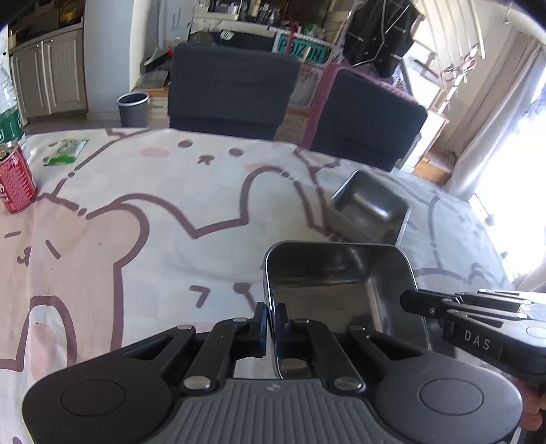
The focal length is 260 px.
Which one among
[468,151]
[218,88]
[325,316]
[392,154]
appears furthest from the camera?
[468,151]

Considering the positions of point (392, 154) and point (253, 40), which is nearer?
point (392, 154)

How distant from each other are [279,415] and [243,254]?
251 mm

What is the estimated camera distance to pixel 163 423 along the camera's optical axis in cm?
4.3

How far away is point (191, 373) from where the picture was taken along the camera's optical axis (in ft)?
0.205

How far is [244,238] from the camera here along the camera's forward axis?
1.015 feet

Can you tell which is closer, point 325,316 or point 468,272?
point 325,316

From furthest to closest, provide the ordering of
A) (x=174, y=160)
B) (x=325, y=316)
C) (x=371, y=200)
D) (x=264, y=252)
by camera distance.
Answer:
(x=371, y=200)
(x=174, y=160)
(x=264, y=252)
(x=325, y=316)

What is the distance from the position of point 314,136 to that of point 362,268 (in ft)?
2.778

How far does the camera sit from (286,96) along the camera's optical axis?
716 millimetres

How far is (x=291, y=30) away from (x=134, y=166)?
1.687m

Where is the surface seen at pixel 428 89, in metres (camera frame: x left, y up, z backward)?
(-1.292, 1.319, -1.499)

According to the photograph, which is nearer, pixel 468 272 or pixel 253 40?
pixel 468 272

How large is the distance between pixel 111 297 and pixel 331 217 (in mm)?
279

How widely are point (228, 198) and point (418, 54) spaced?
2.029 meters

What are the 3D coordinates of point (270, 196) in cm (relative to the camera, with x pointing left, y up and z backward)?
(0.1, 7.7, -36.3)

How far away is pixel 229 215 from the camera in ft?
1.064

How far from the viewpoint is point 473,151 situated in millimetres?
1914

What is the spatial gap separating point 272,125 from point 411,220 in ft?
1.950

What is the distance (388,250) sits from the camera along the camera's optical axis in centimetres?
20.8

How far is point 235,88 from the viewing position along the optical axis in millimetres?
671

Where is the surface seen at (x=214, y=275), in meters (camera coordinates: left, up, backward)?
(0.062, -0.028, -0.271)

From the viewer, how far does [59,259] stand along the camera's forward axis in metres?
0.225
